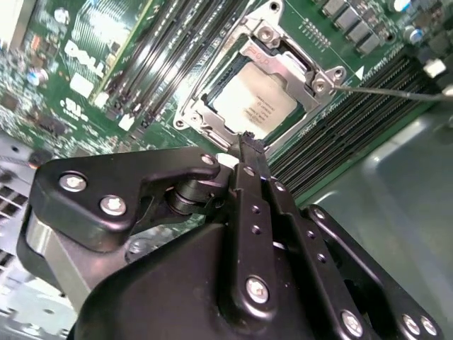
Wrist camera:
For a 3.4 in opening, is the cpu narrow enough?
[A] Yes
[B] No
[A] Yes
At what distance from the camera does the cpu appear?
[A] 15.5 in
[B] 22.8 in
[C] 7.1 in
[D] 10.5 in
[C] 7.1 in
